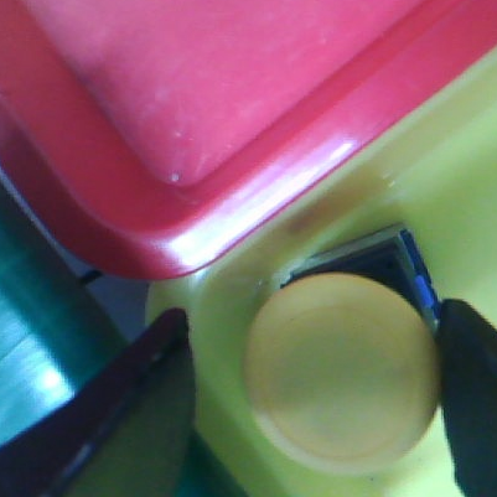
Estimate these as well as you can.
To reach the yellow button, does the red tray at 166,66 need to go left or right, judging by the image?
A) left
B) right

B

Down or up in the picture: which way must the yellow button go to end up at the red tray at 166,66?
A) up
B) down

A

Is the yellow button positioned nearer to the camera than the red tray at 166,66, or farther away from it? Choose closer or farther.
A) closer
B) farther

A

